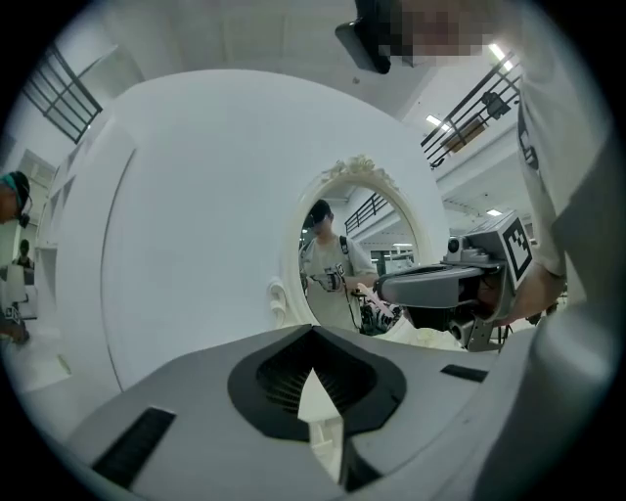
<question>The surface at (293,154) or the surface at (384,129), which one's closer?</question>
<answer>the surface at (293,154)</answer>
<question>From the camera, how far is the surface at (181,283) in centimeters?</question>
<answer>approximately 38.3 centimeters</answer>
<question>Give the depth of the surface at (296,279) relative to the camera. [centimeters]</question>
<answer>approximately 39.7 centimeters</answer>
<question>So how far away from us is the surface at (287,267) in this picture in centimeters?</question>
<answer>approximately 40.5 centimeters</answer>
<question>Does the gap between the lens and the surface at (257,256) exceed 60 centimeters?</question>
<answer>no</answer>
